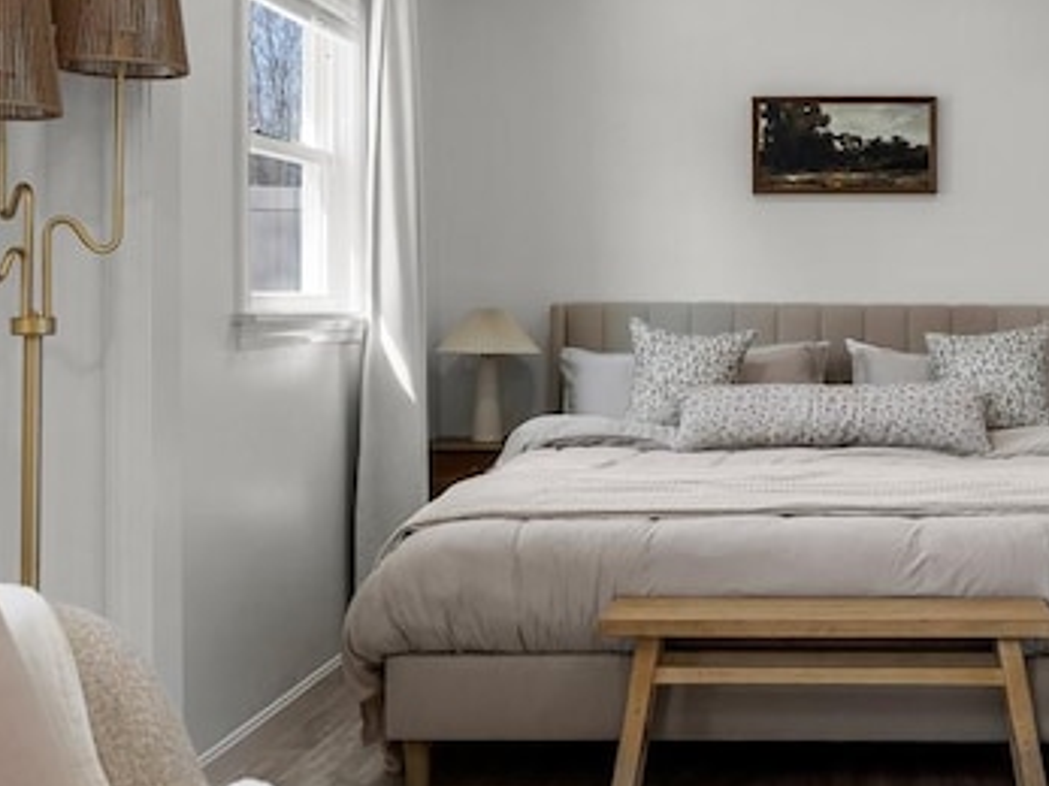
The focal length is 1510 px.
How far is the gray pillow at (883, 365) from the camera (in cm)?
538.3
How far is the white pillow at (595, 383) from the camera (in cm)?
547.1
